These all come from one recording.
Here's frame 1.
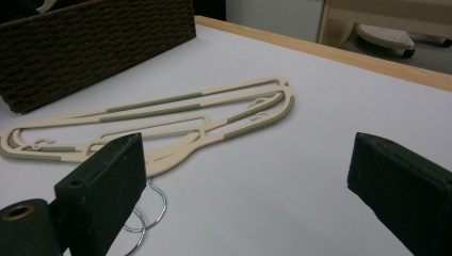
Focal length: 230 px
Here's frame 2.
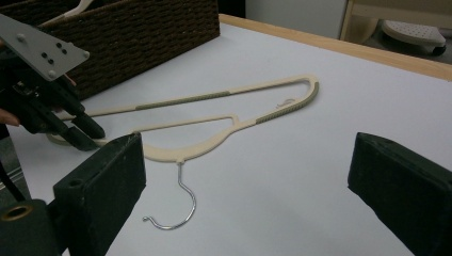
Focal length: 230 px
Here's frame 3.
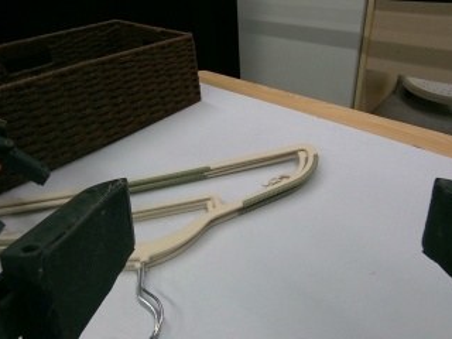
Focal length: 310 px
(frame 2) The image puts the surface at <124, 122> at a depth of 13 inches.
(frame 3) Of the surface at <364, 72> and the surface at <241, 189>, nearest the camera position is the surface at <241, 189>.
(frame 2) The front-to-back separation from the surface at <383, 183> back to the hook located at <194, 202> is 6 inches.
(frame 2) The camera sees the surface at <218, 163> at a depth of 10 inches.
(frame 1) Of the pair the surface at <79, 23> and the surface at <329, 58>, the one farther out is the surface at <329, 58>.
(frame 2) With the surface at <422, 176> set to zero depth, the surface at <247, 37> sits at 18 inches.
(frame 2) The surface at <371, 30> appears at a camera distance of 66 inches.
